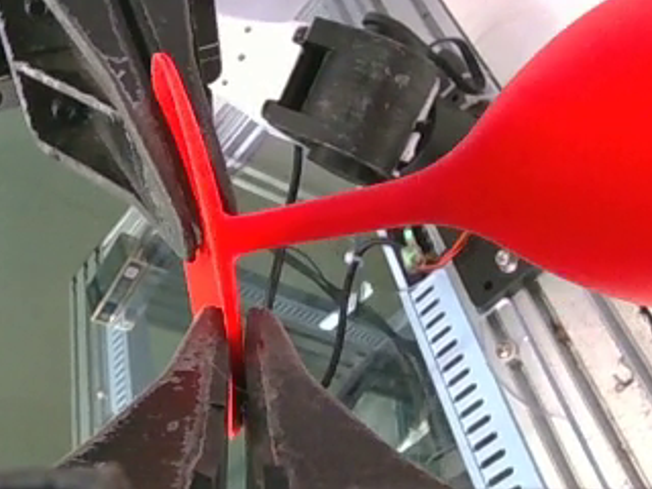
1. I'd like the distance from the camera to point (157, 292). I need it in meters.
I'd say 0.867 meters.
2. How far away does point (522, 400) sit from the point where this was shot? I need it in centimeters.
The depth is 44.6 centimeters.
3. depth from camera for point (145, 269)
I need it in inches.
Depth: 33.3 inches.
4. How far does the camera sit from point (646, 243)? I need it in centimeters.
Somewhere near 14.6 centimeters.
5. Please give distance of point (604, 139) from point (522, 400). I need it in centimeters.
I get 32.4 centimeters.
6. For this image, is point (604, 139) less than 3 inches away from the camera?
no
